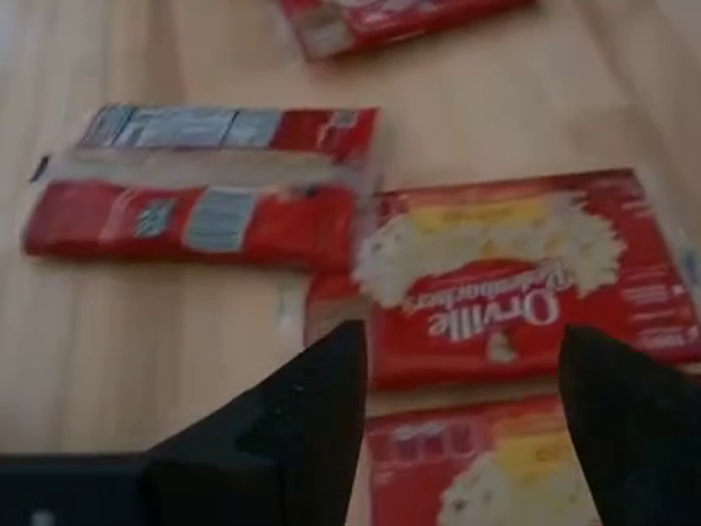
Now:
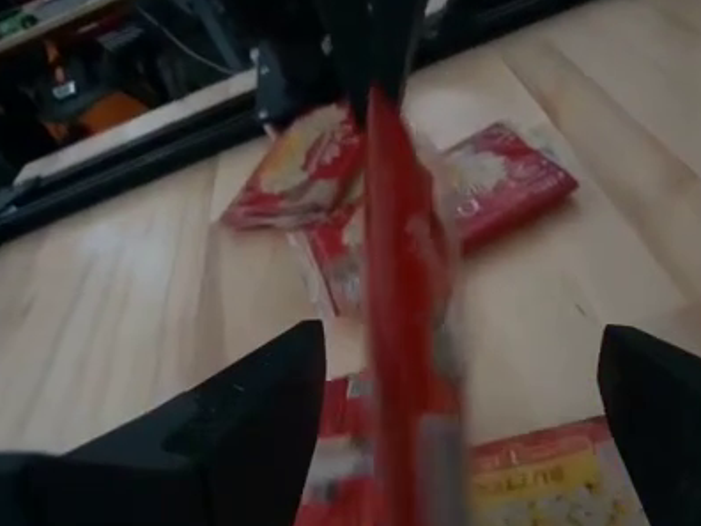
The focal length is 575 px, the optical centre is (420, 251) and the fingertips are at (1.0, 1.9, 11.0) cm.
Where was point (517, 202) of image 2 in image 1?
out of view
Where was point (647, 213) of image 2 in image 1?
[606, 26]
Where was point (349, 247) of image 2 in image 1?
[323, 0]
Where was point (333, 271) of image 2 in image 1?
[304, 21]
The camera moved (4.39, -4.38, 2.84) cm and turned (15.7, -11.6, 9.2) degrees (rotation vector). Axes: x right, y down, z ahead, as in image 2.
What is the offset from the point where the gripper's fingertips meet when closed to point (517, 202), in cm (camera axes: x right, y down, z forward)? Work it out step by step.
Match in image 1: out of view, so can't triangulate
Depth ≈ 34.4 cm
Right of the camera = (x − centre x) × depth ÷ focal length = (517 − 420) × 34.4 ÷ 575 = 5.8 cm
Down from the camera = (y − centre y) × depth ÷ focal length = (202 − 251) × 34.4 ÷ 575 = -2.9 cm
Offset = (right, down, depth) − fingertips = (5.8, -2.9, 34.4) − (1.0, 1.9, 11.0) = (4.8, -4.8, 23.4) cm
Would the fingertips close on that exact spot? no
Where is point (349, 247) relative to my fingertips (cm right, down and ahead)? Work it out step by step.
Match in image 1: (323, 0)
Lens distortion: small
With the camera's turn undone = (323, 0) rotated by (-15.7, 11.6, -9.2) degrees = (420, 182)
Shift in x = 420 − 349 = 71 px
Pixels from centre = 420 − 420 = 0 px
Depth = (focal length × move right − pixels from centre × move ahead) ÷ shift = (575 × 4.39 − 0 × 2.84) ÷ 71 = (2524.25 − 0) ÷ 71 = 2524.25 ÷ 71 = 35.6 cm
Right of the camera = (x − centre x) × depth ÷ focal length = (349 − 420) × 35.6 ÷ 575 = -4.4 cm
Down from the camera = (y − centre y) × depth ÷ focal length = (247 − 251) × 35.6 ÷ 575 = -0.2 cm
Offset = (right, down, depth) − fingertips = (-4.4, -0.2, 35.6) − (1.0, 1.9, 11.0) = (-5.4, -2.1, 24.6) cm
Would the fingertips close on that exact spot? no
